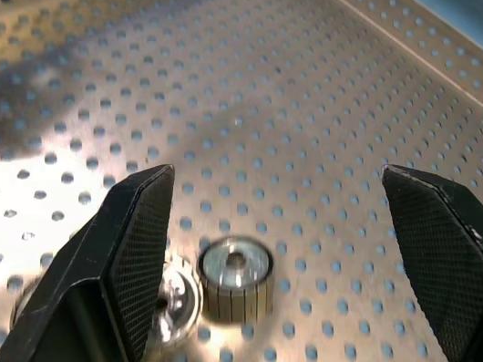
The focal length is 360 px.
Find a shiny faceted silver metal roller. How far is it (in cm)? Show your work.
Position in the image: (235, 266)
Endpoints: (234, 236), (237, 322)
Size in the image = √((237 - 234)² + (322 - 236)²) = 86 px
Actual size ≈ 3.8 cm
Depth = focal length · actual size / size in the image = 360 · 3.8 / 86 = 15.9 cm
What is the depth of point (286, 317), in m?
0.172
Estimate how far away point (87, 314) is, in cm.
5.9
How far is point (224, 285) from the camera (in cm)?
15.4
